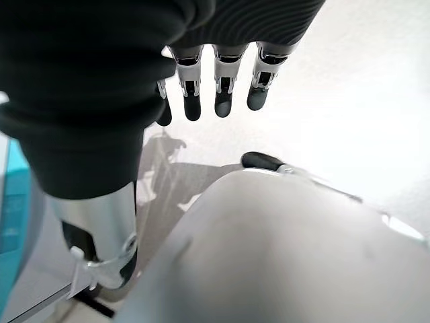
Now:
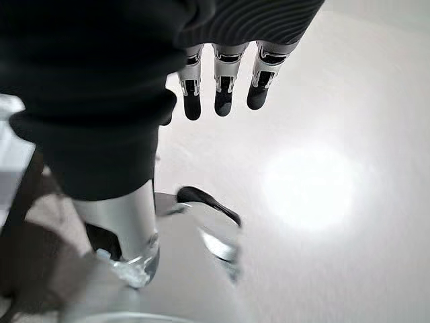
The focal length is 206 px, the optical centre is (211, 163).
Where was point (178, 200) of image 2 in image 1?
[244, 166]
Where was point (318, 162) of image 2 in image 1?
[399, 114]
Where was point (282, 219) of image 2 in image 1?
[356, 178]
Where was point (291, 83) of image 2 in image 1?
[363, 26]
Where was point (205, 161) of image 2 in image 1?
[269, 127]
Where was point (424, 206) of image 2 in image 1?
out of view
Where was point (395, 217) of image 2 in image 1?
out of view
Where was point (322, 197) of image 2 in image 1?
[403, 152]
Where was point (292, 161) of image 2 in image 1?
[367, 116]
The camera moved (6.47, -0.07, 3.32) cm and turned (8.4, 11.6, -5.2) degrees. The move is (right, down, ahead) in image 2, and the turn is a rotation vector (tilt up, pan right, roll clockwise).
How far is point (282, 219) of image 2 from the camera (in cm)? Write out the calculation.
Match in image 1: (356, 178)
Lens distortion: small
Corrected for the turn = (356, 178) rotated by (-8.4, -11.6, 5.2) degrees = (300, 216)
Shift in x = 300 - 282 = 18 px
Pixels from centre = 300 - 211 = 89 px
Depth = (focal length · move right - pixels from centre · move ahead) / shift = (206 · 6.47 - 89 · 3.32) / 18 = (1332.82 - 295.48) / 18 = 1037.34 / 18 = 57.6 cm
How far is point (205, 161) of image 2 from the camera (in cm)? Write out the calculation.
Match in image 1: (269, 127)
Lens distortion: small
Corrected for the turn = (269, 127) rotated by (-8.4, -11.6, 5.2) degrees = (227, 162)
Shift in x = 227 - 205 = 22 px
Pixels from centre = 227 - 211 = 16 px
Depth = (focal length · move right - pixels from centre · move ahead) / shift = (206 · 6.47 - 16 · 3.32) / 22 = (1332.82 - 53.12) / 22 = 1279.7 / 22 = 58.2 cm
